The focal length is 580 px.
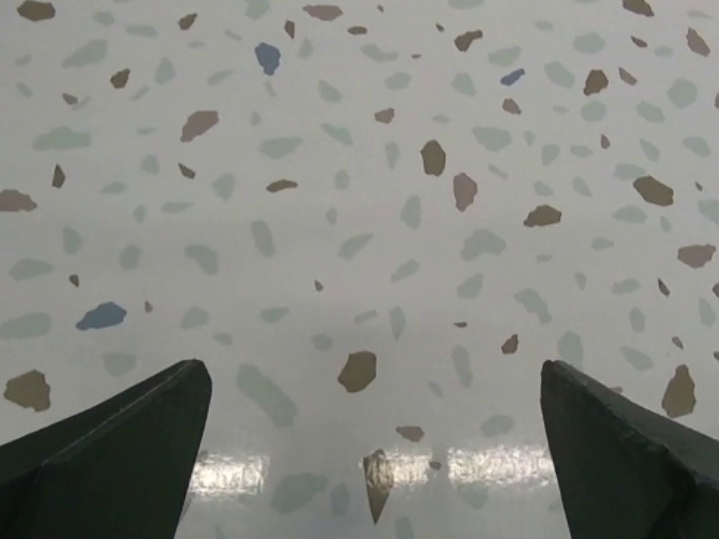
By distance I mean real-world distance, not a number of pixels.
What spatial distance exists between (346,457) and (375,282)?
0.249ft

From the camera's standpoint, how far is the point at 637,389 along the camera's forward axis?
0.238 m

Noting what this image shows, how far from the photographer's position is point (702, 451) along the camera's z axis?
8.2cm

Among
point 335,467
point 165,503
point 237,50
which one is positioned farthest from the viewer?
point 237,50

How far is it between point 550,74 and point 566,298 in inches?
5.14

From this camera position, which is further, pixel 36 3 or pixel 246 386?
pixel 36 3

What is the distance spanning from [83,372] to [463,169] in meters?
0.191

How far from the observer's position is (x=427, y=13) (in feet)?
1.051

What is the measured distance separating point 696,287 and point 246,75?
0.246 metres

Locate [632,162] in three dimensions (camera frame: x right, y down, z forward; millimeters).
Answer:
(141, -55, 284)

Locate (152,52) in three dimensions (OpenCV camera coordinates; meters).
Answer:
(-0.106, -0.112, 0.305)

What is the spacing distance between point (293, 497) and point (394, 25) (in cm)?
24.6

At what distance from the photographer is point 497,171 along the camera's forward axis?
28.1cm

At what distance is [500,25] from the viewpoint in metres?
0.318

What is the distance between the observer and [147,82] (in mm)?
297

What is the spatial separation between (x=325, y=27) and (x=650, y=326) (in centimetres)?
22.7

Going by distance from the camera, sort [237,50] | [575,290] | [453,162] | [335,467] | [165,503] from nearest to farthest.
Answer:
[165,503] < [335,467] < [575,290] < [453,162] < [237,50]

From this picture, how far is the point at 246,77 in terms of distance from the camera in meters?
0.300

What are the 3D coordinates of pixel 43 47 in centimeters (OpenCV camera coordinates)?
(-16.0, -11.3, 30.4)

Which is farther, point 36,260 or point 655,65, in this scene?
point 655,65

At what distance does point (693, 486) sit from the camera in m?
0.070

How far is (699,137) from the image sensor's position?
11.48 inches

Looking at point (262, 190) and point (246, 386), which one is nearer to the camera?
point (246, 386)
